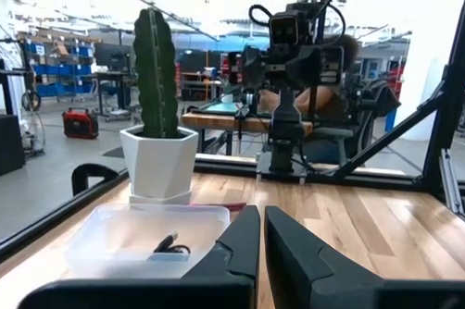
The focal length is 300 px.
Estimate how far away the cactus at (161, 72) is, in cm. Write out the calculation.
Physical span ≈ 6.6 cm
Endpoints: (138, 74), (175, 72)
Span in the image = √((175 - 138)² + (74 - 72)²) = 37 px
Distance from the camera = focal length × physical span / span in the image = 300 × 6.6 / 37 = 53.5 cm
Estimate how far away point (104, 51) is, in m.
5.00
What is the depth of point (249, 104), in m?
1.88
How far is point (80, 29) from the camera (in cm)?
495.6
